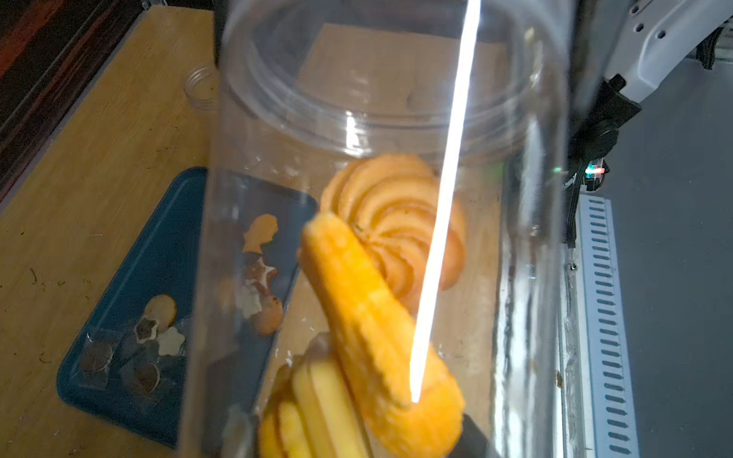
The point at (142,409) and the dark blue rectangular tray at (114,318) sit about 11.1cm from each other.
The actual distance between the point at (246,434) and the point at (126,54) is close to 75.2cm.
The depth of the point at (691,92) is 52.6cm.
